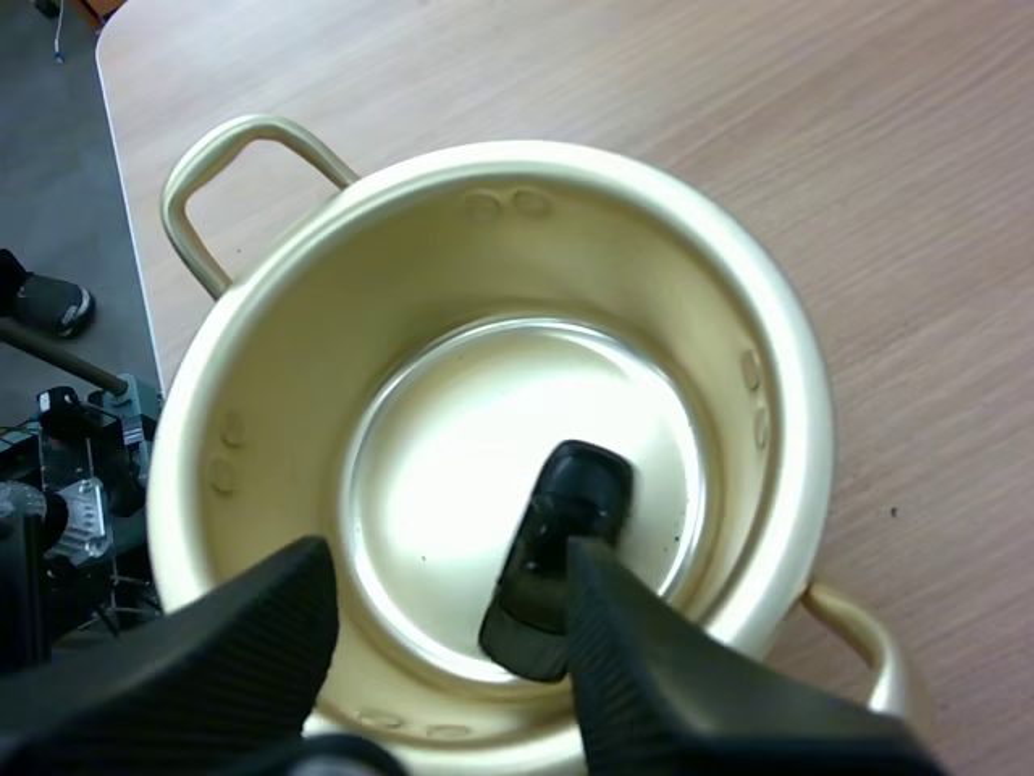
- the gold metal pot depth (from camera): 22.4 cm
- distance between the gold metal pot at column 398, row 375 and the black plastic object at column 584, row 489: 8.4 cm
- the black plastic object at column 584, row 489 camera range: 17.7 cm
